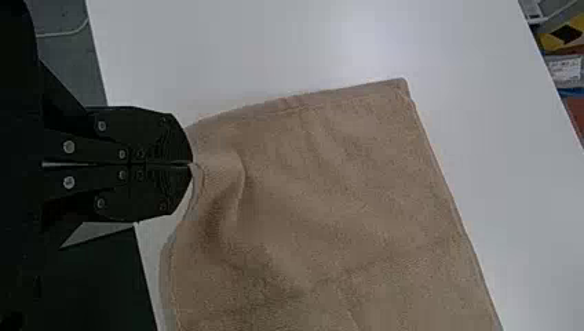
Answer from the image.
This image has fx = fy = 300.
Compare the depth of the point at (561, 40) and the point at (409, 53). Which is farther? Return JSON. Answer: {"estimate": "point at (561, 40)"}
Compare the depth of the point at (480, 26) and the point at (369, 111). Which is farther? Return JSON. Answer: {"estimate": "point at (480, 26)"}
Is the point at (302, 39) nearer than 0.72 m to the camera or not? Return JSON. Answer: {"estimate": true}
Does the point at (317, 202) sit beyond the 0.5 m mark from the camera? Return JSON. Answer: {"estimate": false}
